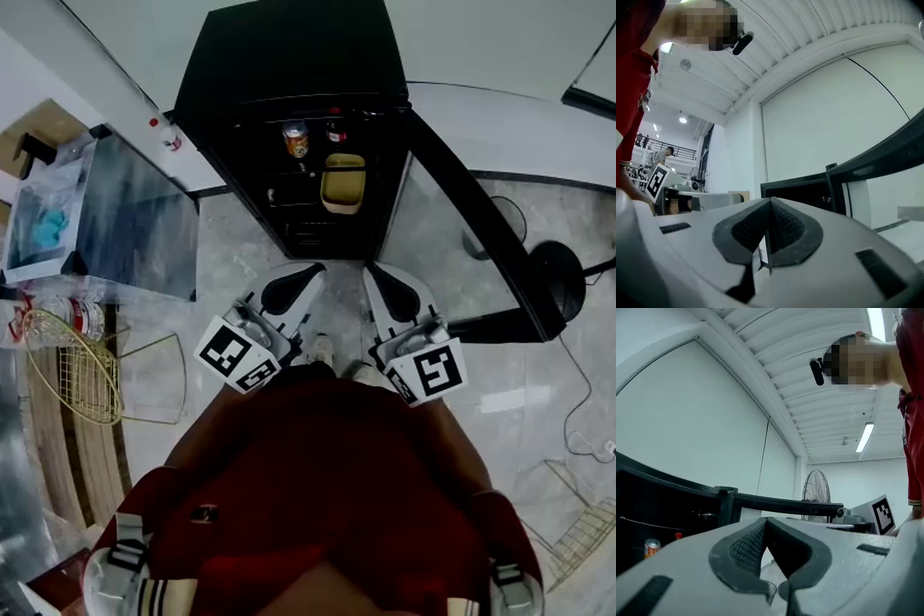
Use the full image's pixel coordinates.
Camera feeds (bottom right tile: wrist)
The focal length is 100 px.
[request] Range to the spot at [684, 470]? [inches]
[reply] Roughly 26.5 in.
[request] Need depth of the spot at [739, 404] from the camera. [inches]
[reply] Roughly 52.1 in.
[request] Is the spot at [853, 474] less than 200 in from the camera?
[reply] Yes.
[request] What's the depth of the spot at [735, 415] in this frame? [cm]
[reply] Roughly 124.6 cm.
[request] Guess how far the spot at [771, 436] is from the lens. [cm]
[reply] Roughly 205.2 cm.
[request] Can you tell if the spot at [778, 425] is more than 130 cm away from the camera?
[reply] Yes.
